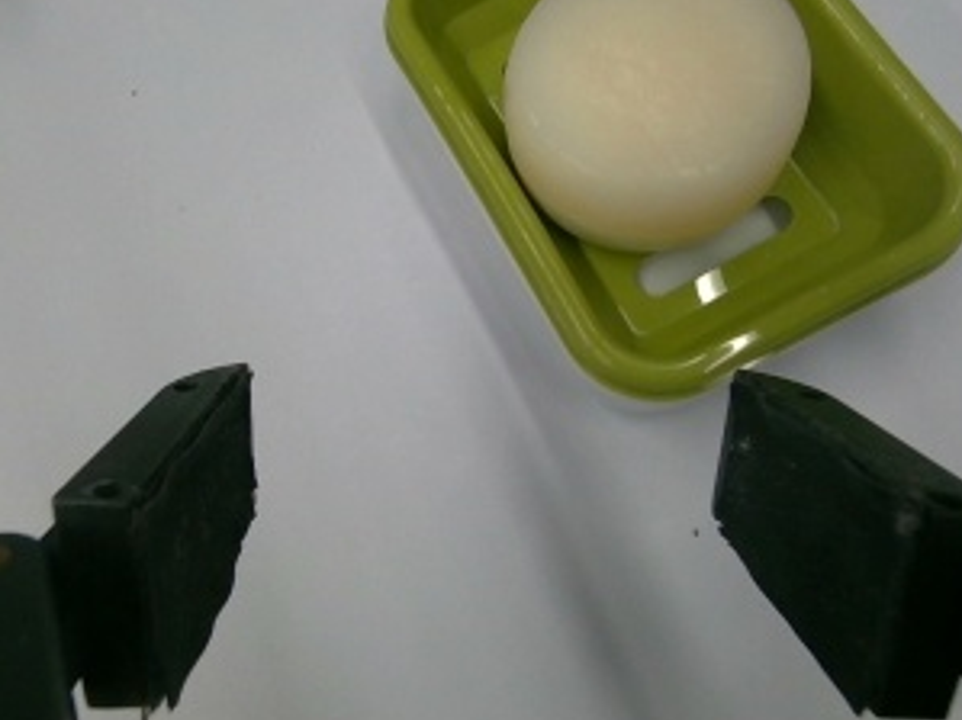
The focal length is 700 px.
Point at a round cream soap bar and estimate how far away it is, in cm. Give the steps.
Pixel: (657, 104)
Edge pixels: (506, 135), (799, 135)
Size in the image = 799 − 506 = 293 px
True size ≈ 6.0 cm
Depth = focal length × true size ÷ size in the image = 700 × 6.0 ÷ 293 = 14.3 cm
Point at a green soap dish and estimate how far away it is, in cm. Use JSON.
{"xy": [902, 197], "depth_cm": 15.6}
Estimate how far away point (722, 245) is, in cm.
17.5
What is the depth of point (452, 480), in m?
0.18
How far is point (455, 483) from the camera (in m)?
0.18
